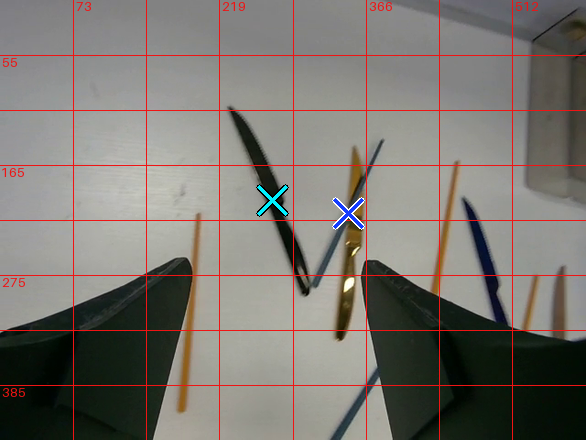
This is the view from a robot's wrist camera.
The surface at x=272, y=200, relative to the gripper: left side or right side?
It's left for the surface at x=272, y=200.
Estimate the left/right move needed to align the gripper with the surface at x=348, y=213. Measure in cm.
7.1 cm to the right to line up with the surface at x=348, y=213.
